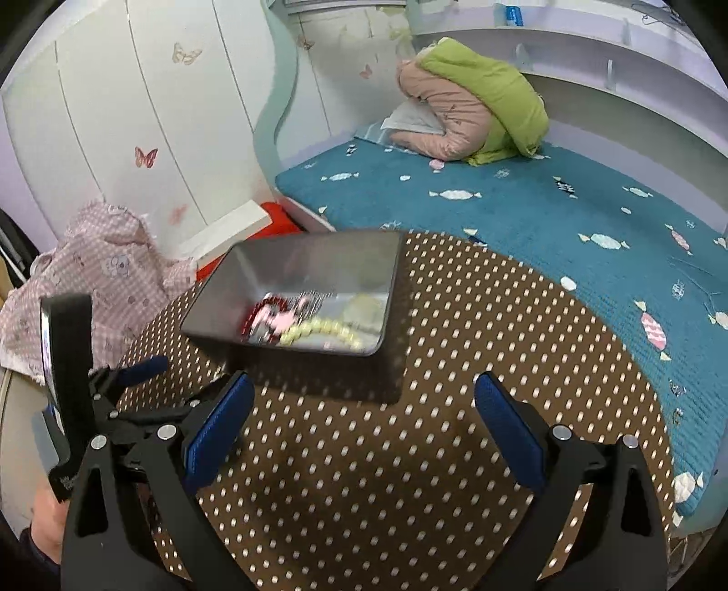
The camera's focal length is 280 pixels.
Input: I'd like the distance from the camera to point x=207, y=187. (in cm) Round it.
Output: roughly 114 centimetres
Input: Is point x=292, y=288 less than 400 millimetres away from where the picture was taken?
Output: yes
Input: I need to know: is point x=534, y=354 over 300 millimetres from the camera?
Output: no
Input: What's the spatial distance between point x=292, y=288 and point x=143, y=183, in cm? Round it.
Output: roughly 128 centimetres
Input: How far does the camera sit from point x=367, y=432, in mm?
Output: roughly 159 millimetres
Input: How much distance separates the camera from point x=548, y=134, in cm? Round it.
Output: roughly 103 centimetres
